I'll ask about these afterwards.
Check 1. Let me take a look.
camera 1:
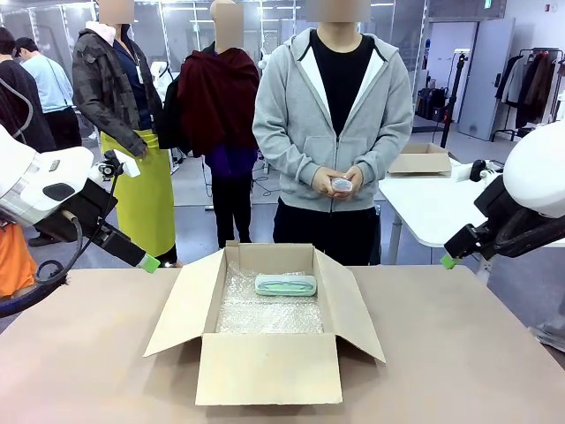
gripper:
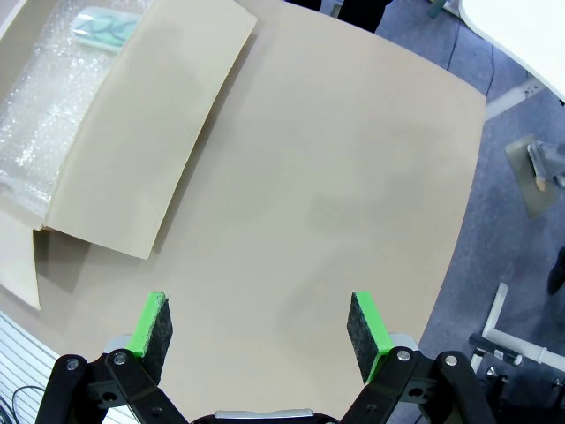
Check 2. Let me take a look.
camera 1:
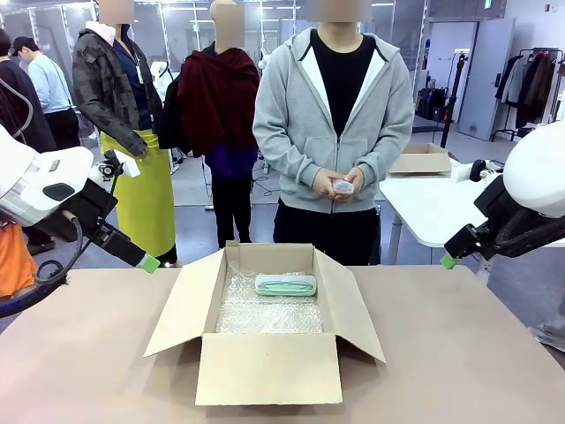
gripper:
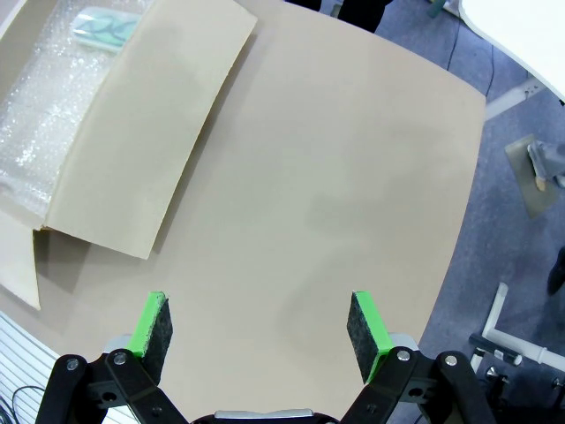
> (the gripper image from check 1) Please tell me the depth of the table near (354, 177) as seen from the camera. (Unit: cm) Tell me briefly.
Approximately 38.4 centimetres.
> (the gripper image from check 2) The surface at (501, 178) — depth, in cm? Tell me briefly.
Close to 133.2 centimetres.
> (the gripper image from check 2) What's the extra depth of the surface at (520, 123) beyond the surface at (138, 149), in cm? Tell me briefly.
About 104.5 centimetres further away.
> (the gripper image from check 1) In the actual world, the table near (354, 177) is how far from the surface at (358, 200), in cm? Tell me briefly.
Around 2.8 centimetres.
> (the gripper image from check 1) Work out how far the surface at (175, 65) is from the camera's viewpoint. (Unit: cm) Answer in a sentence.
The camera is 31.9 centimetres from the surface at (175, 65).
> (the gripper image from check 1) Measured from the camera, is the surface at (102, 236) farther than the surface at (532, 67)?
no
